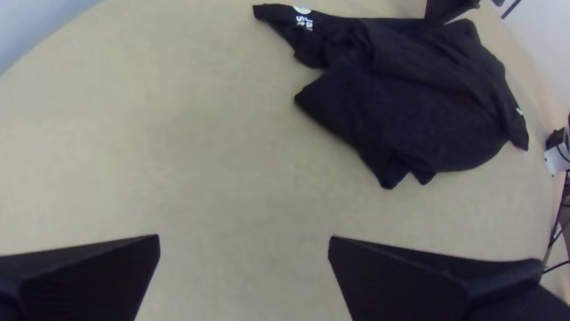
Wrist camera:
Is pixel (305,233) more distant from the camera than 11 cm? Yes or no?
Yes.

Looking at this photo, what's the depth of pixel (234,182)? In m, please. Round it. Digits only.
0.27

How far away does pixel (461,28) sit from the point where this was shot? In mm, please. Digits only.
325

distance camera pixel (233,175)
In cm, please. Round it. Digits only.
27

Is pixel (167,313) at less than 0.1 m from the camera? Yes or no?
No.

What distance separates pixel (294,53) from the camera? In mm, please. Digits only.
324

